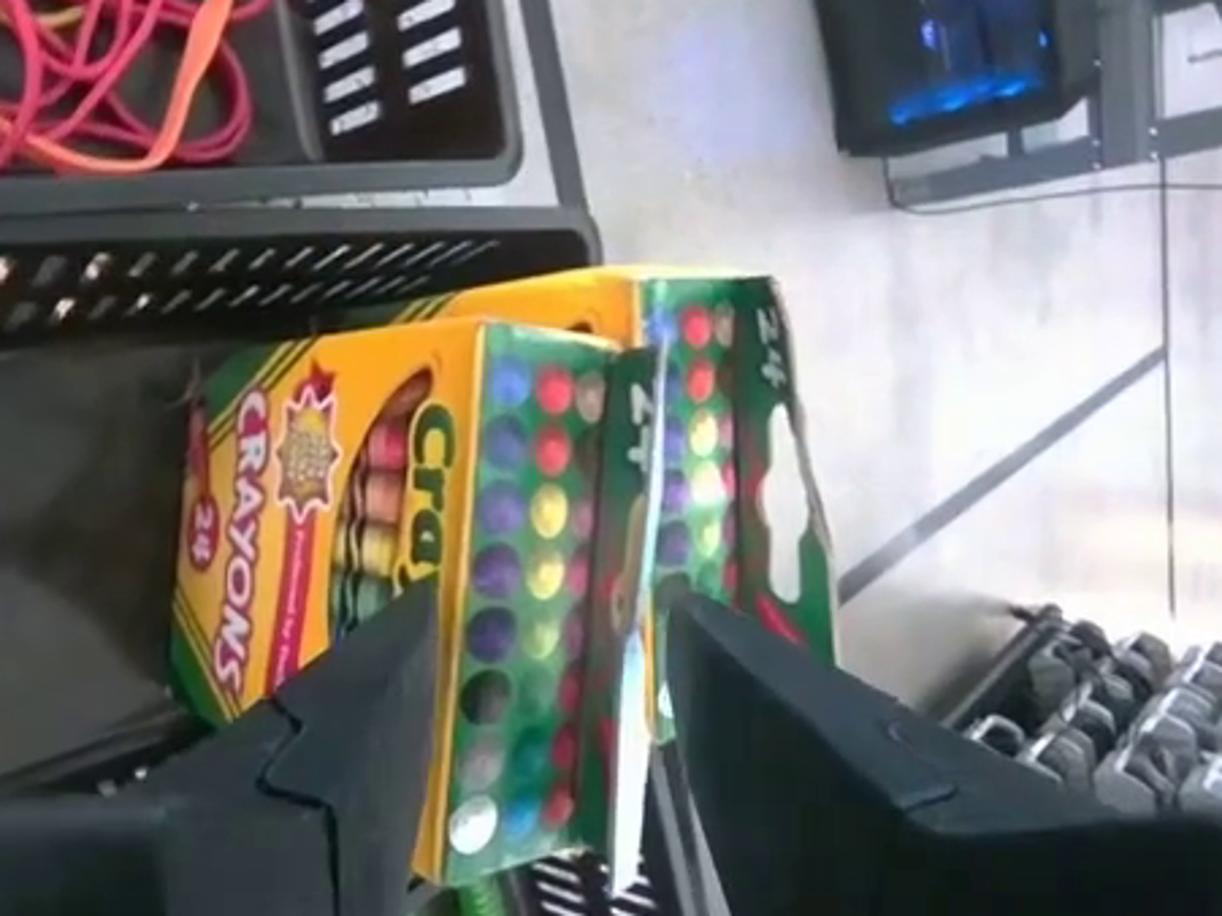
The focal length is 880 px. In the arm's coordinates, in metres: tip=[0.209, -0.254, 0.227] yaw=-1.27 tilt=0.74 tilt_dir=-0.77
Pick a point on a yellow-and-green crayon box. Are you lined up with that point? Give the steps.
Yellow-and-green crayon box: pixel (497, 567)
Spot straight below the gripper: (555, 619)
Offset right in the image ≈ -0.008 m
Offset up in the image ≈ 0.007 m
Image right, in the arm's axes = (cos(yaw), sin(yaw)) = (cos(-1.27), sin(-1.27)) = (0.296, -0.955)
Image up, in the arm's axes = (-sin(yaw), cos(yaw)) = (0.955, 0.296)
Move = offset right * image right + offset up * image up = -0.008 * (0.296, -0.955) + 0.007 * (0.955, 0.296) = (0.004, 0.010) m
New position = tip + move = (0.209, -0.254) + (0.004, 0.010) = (0.213, -0.244) m
Length of the move = sqrt(0.004^2 + 0.010^2) = 0.011 m
Lined up (within 0.02 m)? 0.011 < 0.02, so yes
